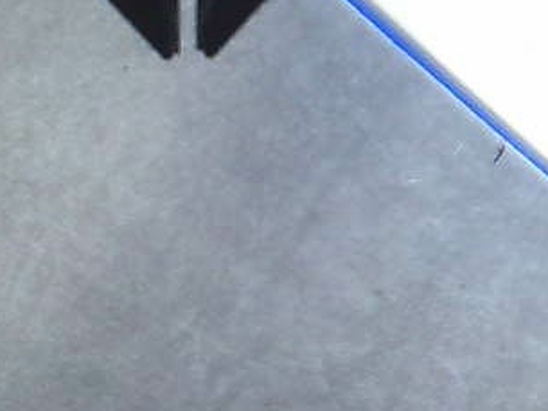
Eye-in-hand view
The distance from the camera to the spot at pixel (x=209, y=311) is 32.2 centimetres.
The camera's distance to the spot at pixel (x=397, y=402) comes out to 38.2 centimetres.
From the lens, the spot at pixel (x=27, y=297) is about 28.3 centimetres away.
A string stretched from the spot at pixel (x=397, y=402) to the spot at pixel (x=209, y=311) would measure 11.4 centimetres.
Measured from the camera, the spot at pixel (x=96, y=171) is 28.7 centimetres away.
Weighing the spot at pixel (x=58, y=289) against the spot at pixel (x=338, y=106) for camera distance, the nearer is the spot at pixel (x=58, y=289).
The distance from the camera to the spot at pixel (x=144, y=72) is 28.9 centimetres.
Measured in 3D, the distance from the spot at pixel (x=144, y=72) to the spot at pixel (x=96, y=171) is 4.0 centimetres.
